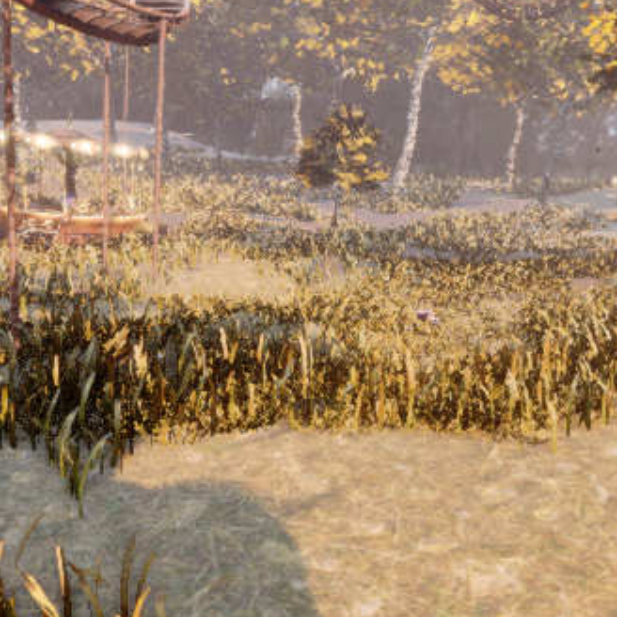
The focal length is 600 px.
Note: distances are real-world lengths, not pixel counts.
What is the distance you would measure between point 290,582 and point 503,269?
58.2 feet

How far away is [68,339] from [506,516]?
9.36 meters

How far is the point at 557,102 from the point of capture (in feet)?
147

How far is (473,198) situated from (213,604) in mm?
55078

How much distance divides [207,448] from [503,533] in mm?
4776

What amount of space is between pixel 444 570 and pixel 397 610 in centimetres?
83

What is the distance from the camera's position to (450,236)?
1353 inches

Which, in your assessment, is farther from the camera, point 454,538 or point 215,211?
point 215,211

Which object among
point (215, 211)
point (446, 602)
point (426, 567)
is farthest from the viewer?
point (215, 211)

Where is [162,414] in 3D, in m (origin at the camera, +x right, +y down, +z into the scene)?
(-2.49, 1.87, 10.52)

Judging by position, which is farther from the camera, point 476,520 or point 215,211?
point 215,211

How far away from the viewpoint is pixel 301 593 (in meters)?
6.39

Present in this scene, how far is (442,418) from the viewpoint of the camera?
10187 mm

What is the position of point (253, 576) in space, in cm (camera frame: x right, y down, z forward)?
(-61, 304, 669)

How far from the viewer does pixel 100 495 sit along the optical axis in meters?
8.24

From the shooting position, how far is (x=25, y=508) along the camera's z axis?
7822 millimetres

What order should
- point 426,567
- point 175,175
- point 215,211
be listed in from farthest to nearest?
point 175,175 → point 215,211 → point 426,567

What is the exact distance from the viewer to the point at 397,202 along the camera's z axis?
161 ft

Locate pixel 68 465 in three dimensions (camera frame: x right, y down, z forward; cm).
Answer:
(-347, 232, 892)

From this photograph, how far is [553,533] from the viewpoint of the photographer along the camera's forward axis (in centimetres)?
703

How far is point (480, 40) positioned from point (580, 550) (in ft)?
183

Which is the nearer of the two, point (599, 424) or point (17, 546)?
point (17, 546)

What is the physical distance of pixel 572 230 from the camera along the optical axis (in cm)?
3238
